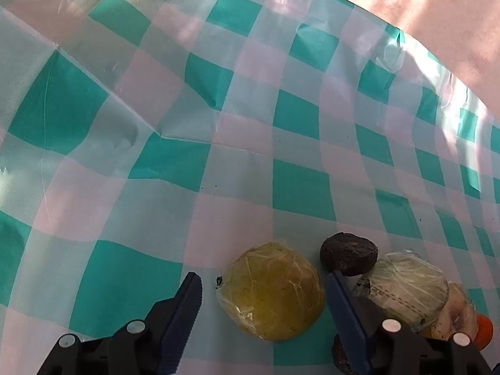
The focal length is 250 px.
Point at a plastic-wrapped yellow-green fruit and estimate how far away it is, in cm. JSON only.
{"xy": [272, 291], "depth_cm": 12.3}
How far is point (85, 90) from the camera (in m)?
0.12
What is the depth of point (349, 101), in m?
0.31
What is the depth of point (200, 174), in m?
0.19
